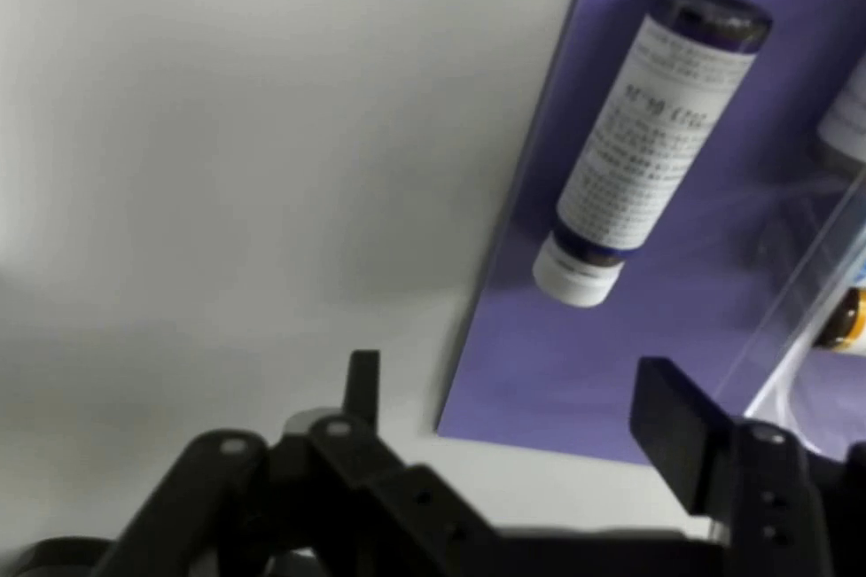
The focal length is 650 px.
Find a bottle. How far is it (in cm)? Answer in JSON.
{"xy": [702, 33], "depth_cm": 13.1}
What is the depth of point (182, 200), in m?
0.191
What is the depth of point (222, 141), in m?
0.177
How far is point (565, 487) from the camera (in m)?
0.282
